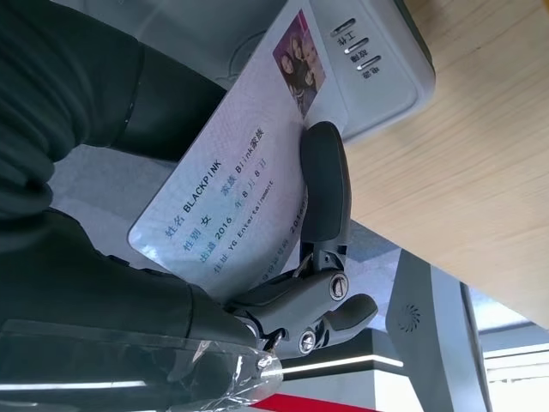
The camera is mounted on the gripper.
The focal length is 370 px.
**Between the surface at <439, 392> and the surface at <401, 318>, how much farther out is the latter?**
about 22.3 cm

**For this photo, is the surface at <412, 287> or the surface at <449, 354> closer to the camera?**
the surface at <449, 354>

**Need depth of the surface at <443, 325> from the camera.**
about 113.1 cm

